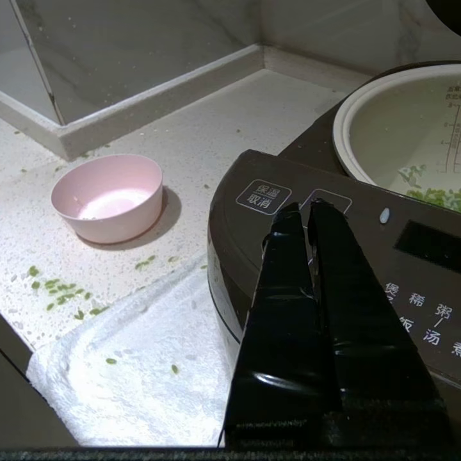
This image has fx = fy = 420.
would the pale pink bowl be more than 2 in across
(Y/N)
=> Y
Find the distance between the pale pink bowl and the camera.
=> 19.8 in
